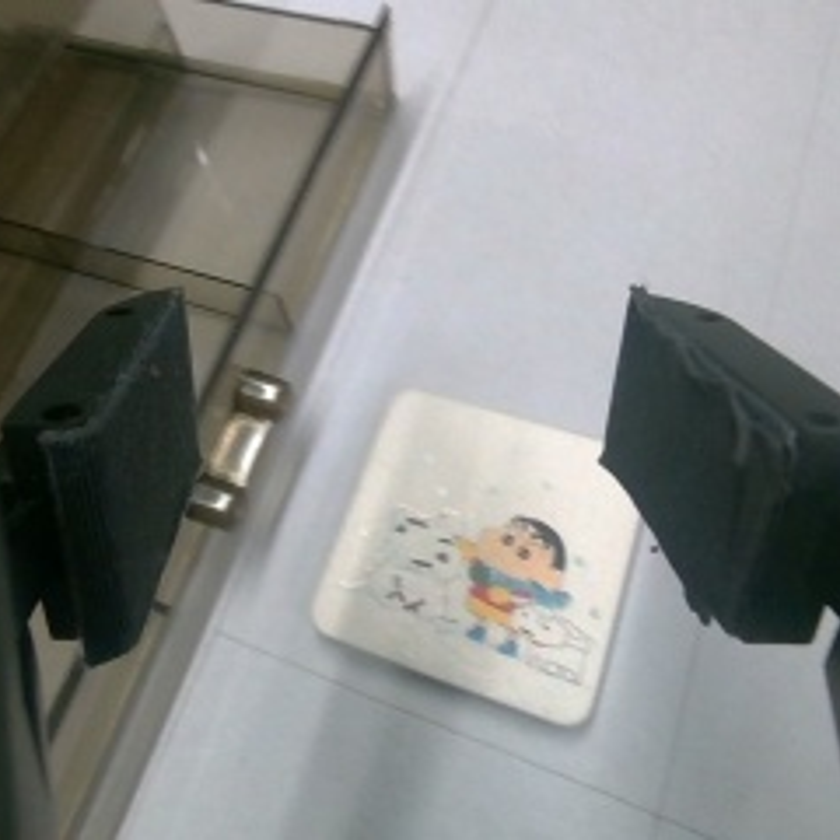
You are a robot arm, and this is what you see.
The width of the card is 2.3 inches.
Relative to the camera, the card sits at a depth of 6.2 inches.
